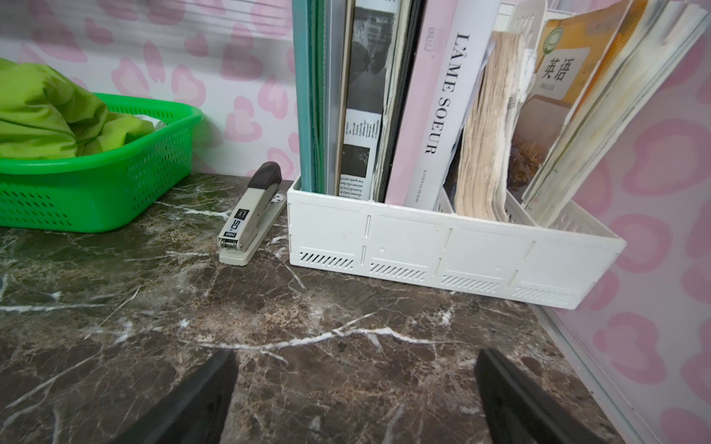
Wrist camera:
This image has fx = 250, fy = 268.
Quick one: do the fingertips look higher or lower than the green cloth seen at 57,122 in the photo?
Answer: Lower
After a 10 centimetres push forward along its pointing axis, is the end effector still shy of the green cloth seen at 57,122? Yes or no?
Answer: Yes
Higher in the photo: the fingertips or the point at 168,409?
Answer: The fingertips
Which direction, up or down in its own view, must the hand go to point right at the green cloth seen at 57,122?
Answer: Up
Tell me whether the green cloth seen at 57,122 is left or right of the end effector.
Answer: Left
